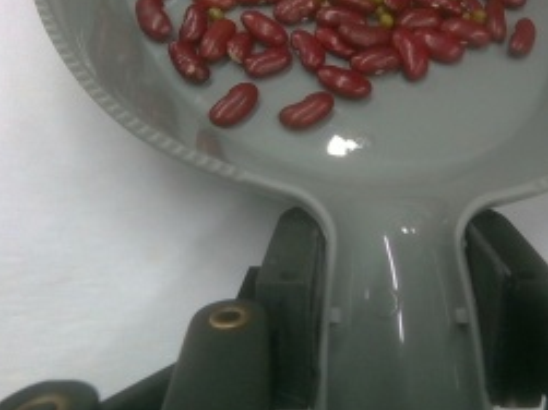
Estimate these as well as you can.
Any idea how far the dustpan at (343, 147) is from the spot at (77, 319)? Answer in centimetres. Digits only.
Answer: 7.7
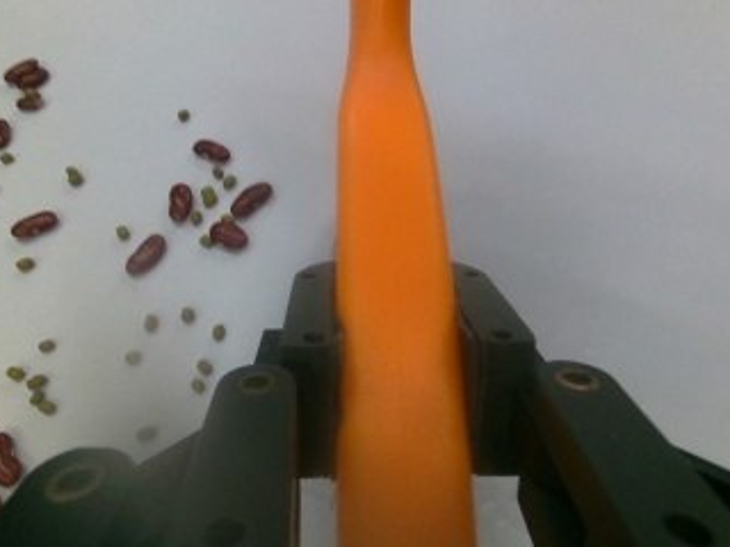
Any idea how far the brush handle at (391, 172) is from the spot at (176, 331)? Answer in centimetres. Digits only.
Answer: 11.4
